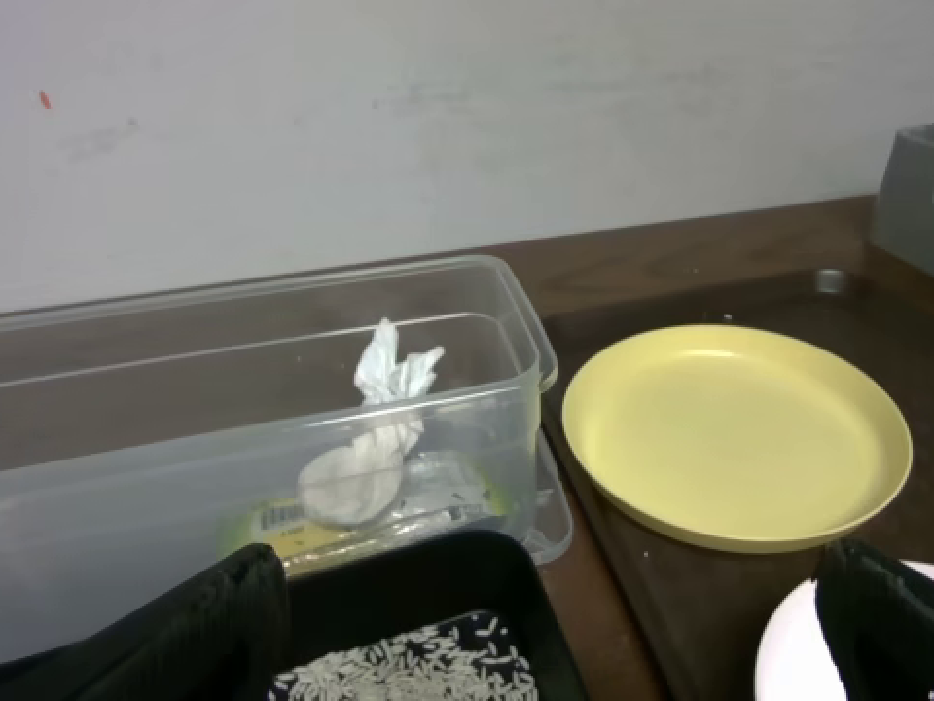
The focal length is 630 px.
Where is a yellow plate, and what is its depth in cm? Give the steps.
Position in the image: (740, 439)
Edge pixels: (565, 405), (907, 473)
Apparent size = sqrt((907 - 565)^2 + (473 - 405)^2) = 349 px
True size ≈ 17.9 cm
Depth = focal length * true size / apparent size = 630 * 17.9 / 349 = 32.3 cm
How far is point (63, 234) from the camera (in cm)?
51.6
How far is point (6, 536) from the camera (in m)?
0.221
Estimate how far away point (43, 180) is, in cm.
49.3
